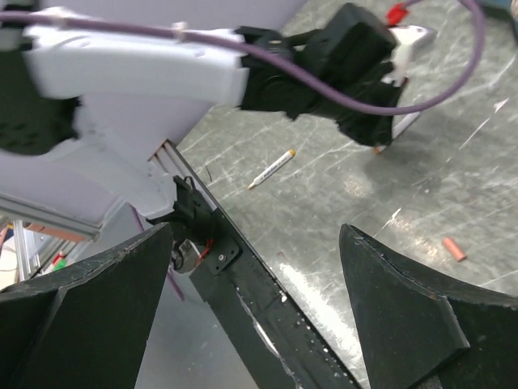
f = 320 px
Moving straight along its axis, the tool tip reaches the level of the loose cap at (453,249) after 127 mm.
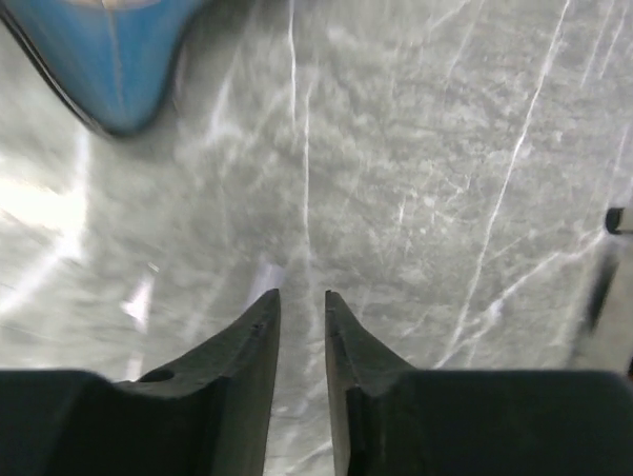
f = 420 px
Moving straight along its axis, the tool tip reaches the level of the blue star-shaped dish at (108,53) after 76 mm.
